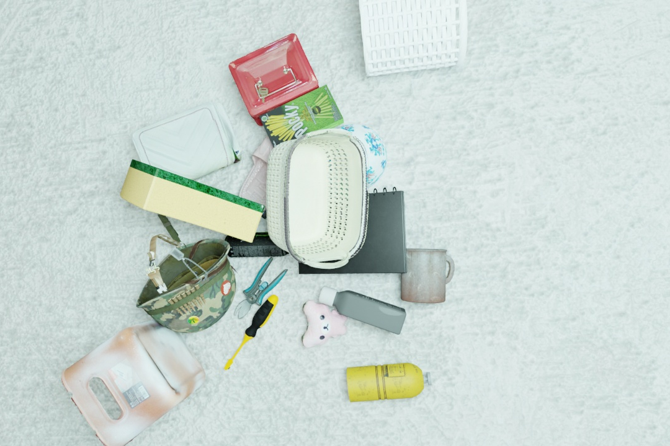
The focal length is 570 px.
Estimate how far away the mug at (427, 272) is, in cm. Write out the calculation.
Edge pixels: (427, 249), (427, 303)
Physical size across the line of sight ≈ 10.9 cm
Apparent size = 303 - 249 = 54 px
Distance from the camera = focal length · physical size / apparent size = 570 · 10.9 / 54 = 115.1 cm
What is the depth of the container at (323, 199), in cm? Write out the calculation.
Edge pixels: (320, 129), (320, 268)
Physical size across the line of sight ≈ 26.4 cm
Apparent size = 268 - 129 = 139 px
Distance from the camera = focal length · physical size / apparent size = 570 · 26.4 / 139 = 108.3 cm
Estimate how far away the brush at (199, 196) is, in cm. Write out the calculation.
Edge pixels: (125, 178), (258, 225)
Physical size across the line of sight ≈ 27.6 cm
Apparent size = √((258 - 125)² + (225 - 178)²) = 141 px
Distance from the camera = focal length · physical size / apparent size = 570 · 27.6 / 141 = 111.6 cm
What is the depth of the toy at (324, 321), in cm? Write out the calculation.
Edge pixels: (312, 300), (312, 347)
Physical size across the line of sight ≈ 9.7 cm
Apparent size = 347 - 300 = 47 px
Distance from the camera = focal length · physical size / apparent size = 570 · 9.7 / 47 = 117.6 cm
